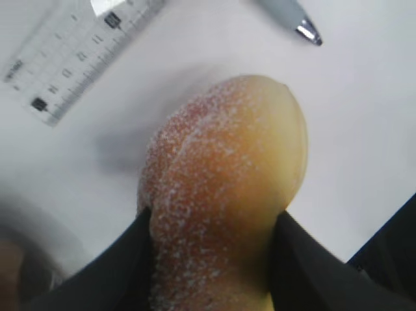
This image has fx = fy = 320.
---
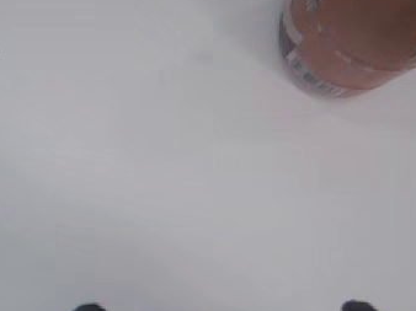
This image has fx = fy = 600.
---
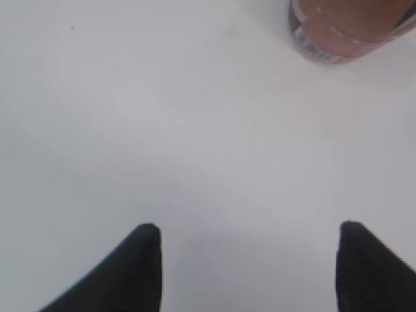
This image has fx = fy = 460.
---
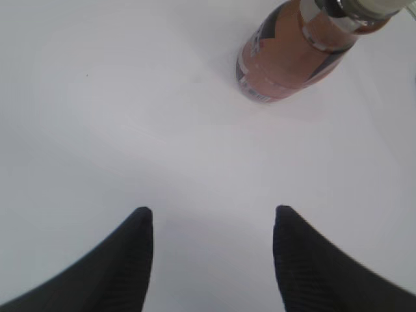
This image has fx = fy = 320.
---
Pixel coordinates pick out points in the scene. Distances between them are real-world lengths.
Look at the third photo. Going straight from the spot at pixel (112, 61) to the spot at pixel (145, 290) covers 180 mm.
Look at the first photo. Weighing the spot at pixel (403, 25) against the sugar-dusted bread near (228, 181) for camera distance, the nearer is the sugar-dusted bread near (228, 181).
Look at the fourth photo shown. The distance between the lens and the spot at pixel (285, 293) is 107 mm.
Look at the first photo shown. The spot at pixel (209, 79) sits 126 mm from the camera.
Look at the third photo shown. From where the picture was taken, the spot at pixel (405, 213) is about 277 mm away.
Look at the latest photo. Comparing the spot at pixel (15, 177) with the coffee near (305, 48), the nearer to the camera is the coffee near (305, 48).
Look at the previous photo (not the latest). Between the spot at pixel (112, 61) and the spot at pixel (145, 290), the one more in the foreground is the spot at pixel (145, 290).
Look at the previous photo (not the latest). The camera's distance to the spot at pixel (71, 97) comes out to 258 mm.
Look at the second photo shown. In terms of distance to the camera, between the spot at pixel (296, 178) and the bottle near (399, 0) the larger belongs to the spot at pixel (296, 178).
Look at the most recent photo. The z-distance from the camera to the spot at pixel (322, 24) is 163 mm.
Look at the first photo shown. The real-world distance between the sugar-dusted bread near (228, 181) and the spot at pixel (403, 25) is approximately 103 mm.
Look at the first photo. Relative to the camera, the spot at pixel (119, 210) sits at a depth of 147 mm.
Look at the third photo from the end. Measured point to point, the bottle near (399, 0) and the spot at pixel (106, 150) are 134 mm apart.
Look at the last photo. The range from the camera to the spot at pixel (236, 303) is 268 mm.
